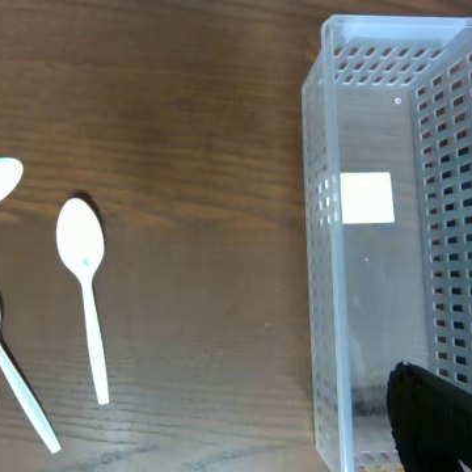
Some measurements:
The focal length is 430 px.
Prompt: Considering only straight-line distance, is the white basket near (418, 299) more than 80 centimetres from the gripper's fingertips? True or false?
Response: False.

Prompt: which direction does the white label have to move sideways to be centered in the pic?
Response: Left.

Prompt: Picture-wise, does getting the white basket near (418, 299) to the white label require moving it down or up?
Response: Up.

Prompt: After the gripper moves 13 centimetres in its pointing direction, are the fingertips beyond the point level with the white label? True or false?
Response: False.

